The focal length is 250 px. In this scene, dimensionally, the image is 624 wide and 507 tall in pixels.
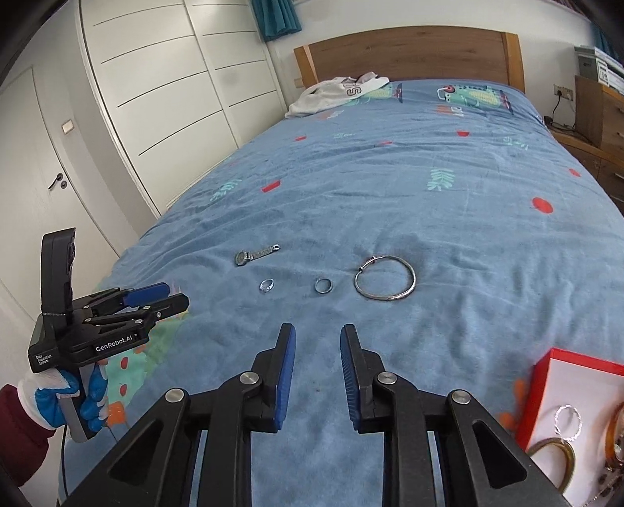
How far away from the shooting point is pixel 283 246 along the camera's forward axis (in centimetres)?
36.3

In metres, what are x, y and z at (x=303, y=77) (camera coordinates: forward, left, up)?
(1.528, 0.073, 1.346)

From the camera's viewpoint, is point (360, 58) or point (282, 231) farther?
point (360, 58)

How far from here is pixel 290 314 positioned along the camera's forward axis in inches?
10.64

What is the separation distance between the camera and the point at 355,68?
1.318 m

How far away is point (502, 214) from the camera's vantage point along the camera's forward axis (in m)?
0.286

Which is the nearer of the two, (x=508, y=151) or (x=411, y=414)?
(x=411, y=414)

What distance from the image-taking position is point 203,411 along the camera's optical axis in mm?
59

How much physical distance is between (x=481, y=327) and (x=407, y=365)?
0.083 metres

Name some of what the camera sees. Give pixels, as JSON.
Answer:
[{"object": "red tray", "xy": [567, 364]}, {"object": "headboard", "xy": [407, 51]}]

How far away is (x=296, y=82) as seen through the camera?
1.646 meters

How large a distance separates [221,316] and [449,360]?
10.59 inches

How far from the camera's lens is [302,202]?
42.9cm

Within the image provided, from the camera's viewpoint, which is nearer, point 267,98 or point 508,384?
point 508,384

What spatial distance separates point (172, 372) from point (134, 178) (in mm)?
1069

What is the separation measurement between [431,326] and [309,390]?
0.129 metres

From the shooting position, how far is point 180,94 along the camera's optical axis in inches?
39.58

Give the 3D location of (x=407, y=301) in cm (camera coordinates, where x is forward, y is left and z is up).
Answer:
(23.5, -9.7, -4.9)
